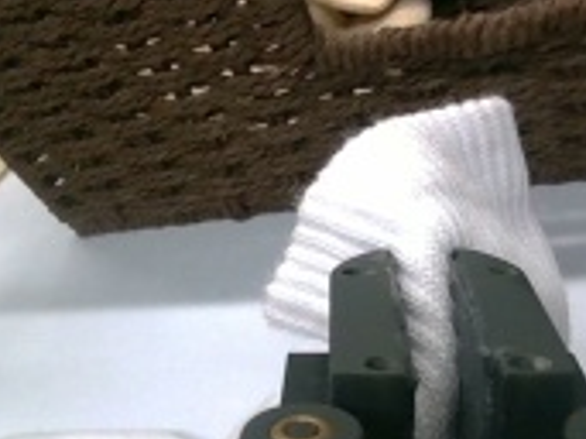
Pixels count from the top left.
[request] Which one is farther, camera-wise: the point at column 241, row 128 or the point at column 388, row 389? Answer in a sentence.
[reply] I think the point at column 241, row 128.
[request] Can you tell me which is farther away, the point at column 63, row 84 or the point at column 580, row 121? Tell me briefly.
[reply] Looks like the point at column 63, row 84.
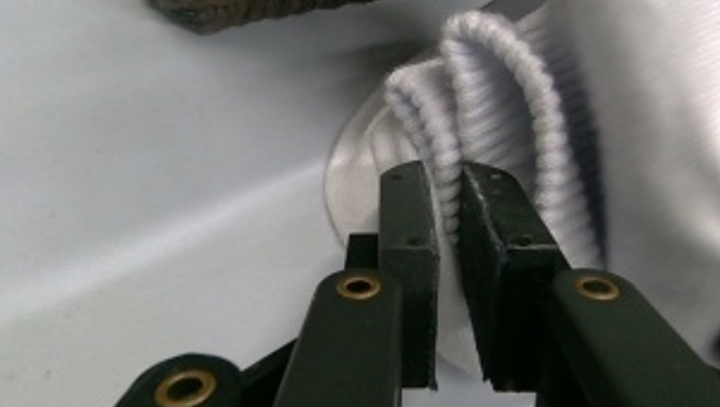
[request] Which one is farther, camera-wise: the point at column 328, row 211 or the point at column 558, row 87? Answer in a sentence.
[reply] I think the point at column 328, row 211.
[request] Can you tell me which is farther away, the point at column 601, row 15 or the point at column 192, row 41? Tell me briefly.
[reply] Looks like the point at column 192, row 41.
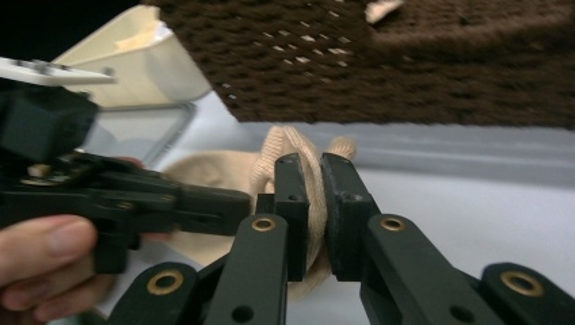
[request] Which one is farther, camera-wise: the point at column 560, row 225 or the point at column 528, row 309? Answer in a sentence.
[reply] I think the point at column 560, row 225.
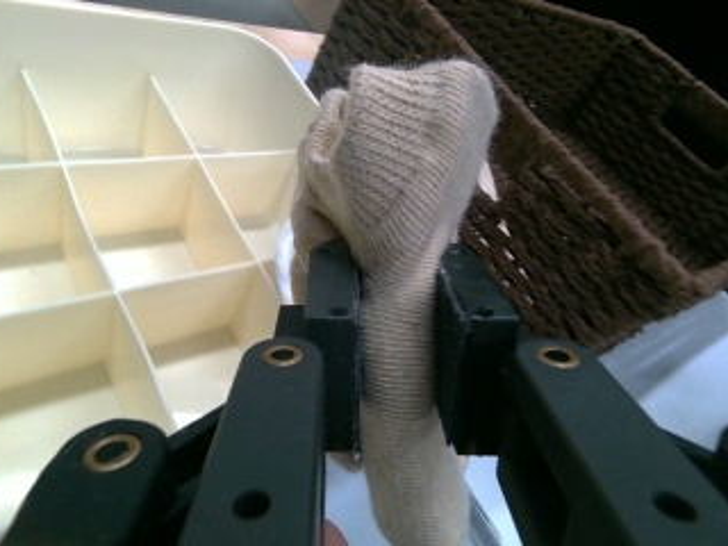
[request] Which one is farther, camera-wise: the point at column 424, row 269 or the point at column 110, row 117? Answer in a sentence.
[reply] I think the point at column 110, row 117.
